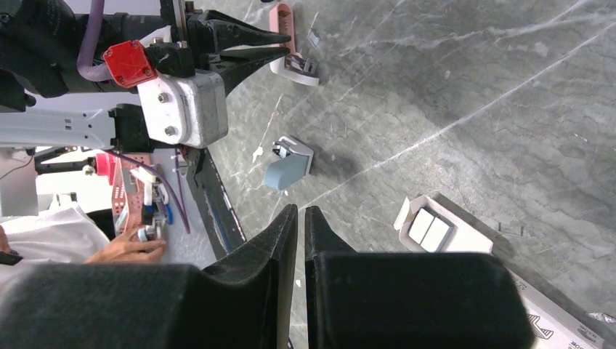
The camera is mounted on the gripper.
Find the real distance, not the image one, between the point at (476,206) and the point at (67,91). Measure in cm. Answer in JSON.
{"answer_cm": 30.3}
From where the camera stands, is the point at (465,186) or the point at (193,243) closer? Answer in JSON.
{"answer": "point at (465,186)"}
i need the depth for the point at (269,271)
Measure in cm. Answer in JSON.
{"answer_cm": 7.3}
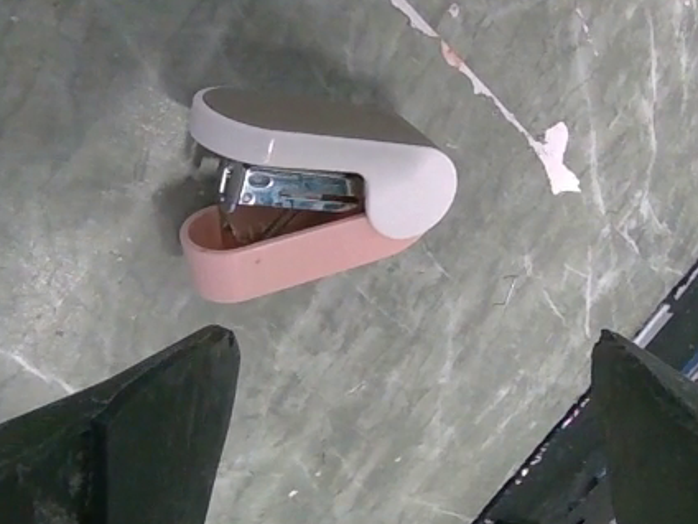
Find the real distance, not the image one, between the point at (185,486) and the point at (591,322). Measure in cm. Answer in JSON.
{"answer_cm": 21.9}
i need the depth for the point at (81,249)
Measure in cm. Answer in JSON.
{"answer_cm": 17.7}
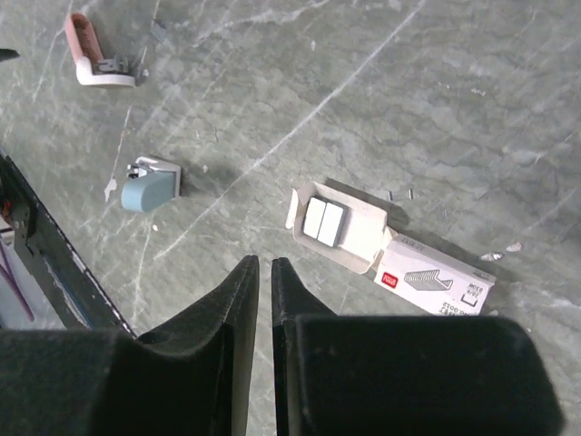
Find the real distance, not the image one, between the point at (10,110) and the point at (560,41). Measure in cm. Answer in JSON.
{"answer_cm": 63.6}
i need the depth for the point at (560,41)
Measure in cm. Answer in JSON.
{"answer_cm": 17.6}
